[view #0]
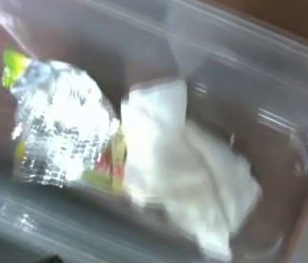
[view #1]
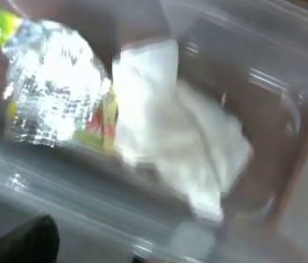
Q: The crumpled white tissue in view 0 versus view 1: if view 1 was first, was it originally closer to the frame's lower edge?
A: no
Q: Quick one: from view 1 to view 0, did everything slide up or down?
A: down
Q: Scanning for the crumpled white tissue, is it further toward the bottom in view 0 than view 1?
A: yes
